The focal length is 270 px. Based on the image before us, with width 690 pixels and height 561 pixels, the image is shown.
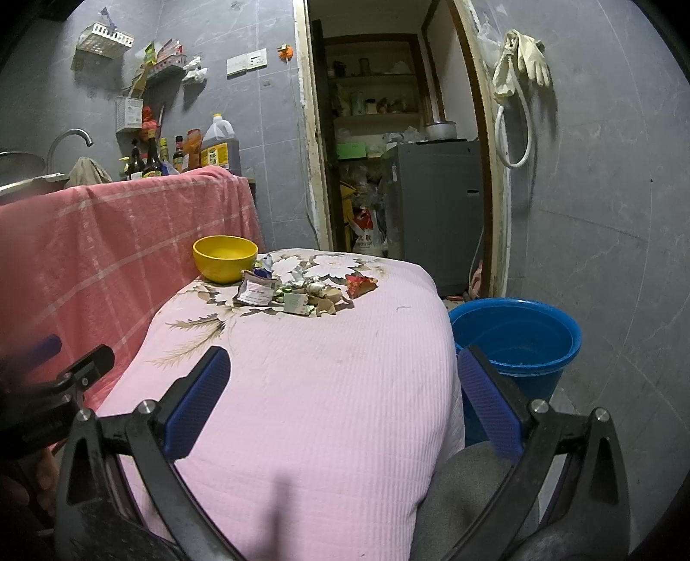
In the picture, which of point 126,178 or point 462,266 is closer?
point 126,178

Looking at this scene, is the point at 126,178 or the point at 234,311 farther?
the point at 126,178

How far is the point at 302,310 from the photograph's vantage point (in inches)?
14.71

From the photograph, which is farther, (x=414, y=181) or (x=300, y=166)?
(x=414, y=181)

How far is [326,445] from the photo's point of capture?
17.0cm

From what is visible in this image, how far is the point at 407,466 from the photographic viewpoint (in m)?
0.16

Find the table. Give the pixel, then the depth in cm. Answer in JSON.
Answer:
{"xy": [328, 389], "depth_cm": 22.9}

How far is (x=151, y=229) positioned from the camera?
388mm

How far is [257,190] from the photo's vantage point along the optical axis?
0.92 metres

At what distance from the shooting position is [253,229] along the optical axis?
82.5 centimetres

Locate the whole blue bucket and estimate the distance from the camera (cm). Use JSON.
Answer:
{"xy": [515, 341], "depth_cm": 48.8}

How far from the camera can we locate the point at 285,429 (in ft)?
0.60

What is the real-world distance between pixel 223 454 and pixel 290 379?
10.5 cm

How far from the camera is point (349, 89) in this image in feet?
6.08

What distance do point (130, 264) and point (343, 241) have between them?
5.143ft

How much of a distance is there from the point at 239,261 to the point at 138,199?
23.2 cm

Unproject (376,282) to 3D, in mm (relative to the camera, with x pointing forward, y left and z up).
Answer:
(445, -61, -13)

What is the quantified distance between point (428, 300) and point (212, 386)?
14.32 inches

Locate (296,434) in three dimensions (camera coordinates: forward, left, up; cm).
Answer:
(17.9, 3.5, -12.6)
